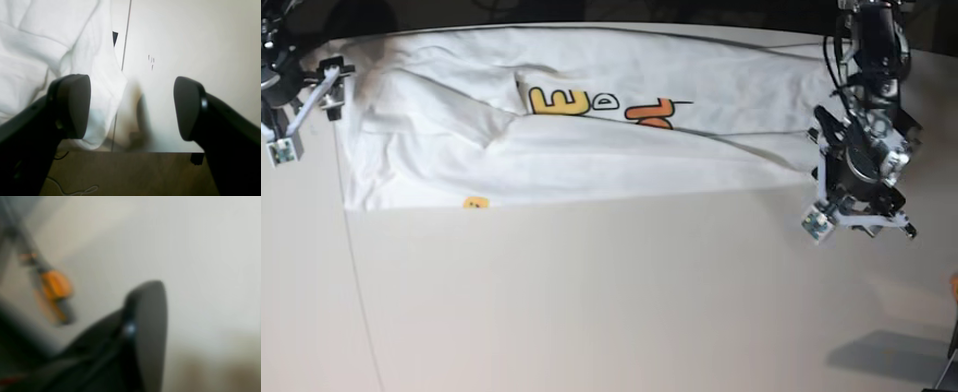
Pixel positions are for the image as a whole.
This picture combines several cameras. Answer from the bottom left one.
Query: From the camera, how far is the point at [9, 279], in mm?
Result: about 659mm
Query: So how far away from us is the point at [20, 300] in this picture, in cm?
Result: about 64.1cm
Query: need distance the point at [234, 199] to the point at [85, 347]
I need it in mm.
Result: about 173mm
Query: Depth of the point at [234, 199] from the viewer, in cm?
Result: about 21.8cm
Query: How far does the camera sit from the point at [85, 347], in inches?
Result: about 3.6in
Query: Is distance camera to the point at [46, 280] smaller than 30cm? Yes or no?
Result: no
